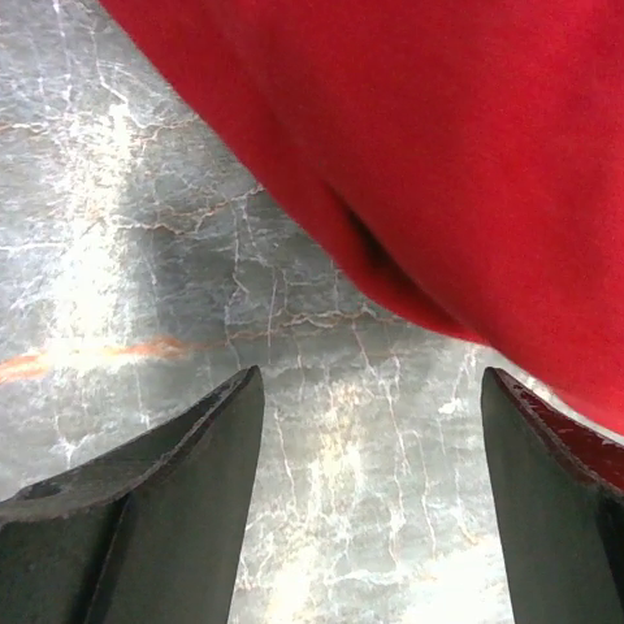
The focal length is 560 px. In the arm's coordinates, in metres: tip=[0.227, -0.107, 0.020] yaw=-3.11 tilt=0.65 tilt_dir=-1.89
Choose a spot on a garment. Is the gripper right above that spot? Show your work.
Garment: at (602, 181)
Spot straight below the gripper: (360, 365)
Gap right in the picture ~ 0.065 m
Gap up in the picture ~ 0.052 m
Picture right, in the arm's axes = (cos(yaw), sin(yaw)) = (cos(-3.11), sin(-3.11)) = (-1.000, -0.032)
Picture up, in the arm's axes = (-sin(yaw), cos(yaw)) = (0.032, -1.000)
Move = gap right * picture right + gap up * picture up = 0.065 * (-1.000, -0.032) + 0.052 * (0.032, -1.000) = (-0.063, -0.054) m
New position = tip + move = (0.227, -0.107) + (-0.063, -0.054) = (0.164, -0.161) m
Length of the move = sqrt((-0.063)**2 + (-0.054)**2) = 0.083 m
Lined up (within 0.02 m)? 0.083 >= 0.02, so no
